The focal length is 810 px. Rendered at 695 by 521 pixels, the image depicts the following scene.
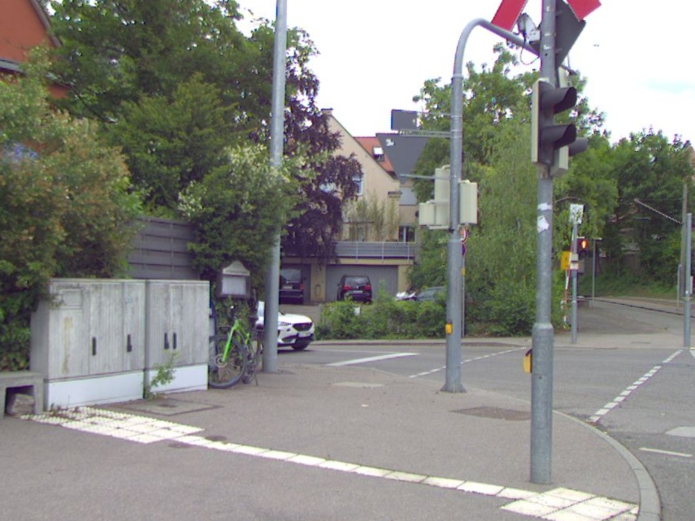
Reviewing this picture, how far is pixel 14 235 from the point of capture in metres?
7.64

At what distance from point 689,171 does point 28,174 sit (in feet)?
223

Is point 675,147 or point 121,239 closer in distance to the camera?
point 121,239

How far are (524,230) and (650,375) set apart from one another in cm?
1345

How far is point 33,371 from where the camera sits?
8.06 m

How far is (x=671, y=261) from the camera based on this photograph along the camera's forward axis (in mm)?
66858

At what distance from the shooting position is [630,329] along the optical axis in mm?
27907

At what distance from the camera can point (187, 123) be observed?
12.4 m

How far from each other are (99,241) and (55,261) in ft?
3.86

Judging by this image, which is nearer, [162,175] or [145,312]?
[145,312]

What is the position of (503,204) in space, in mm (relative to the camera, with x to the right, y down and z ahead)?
(5097, -1764, 27703)

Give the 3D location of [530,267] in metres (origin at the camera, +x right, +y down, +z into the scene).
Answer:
(5.87, 0.24, 27.33)

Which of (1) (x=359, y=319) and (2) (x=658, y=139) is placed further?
(2) (x=658, y=139)

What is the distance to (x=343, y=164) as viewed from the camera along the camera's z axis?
4485 centimetres

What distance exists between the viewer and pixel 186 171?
1255 centimetres

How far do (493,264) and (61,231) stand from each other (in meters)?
20.9

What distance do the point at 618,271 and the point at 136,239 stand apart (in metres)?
70.0

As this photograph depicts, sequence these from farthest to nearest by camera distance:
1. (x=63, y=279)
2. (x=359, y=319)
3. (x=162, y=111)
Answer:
(x=359, y=319) → (x=162, y=111) → (x=63, y=279)

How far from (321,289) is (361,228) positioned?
4397 millimetres

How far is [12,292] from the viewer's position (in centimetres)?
812

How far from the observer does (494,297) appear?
3178 cm

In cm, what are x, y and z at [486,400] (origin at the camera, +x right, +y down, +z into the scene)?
(186, 184, 1126)

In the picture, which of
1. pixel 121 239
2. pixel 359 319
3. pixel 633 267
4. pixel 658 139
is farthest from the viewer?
pixel 633 267
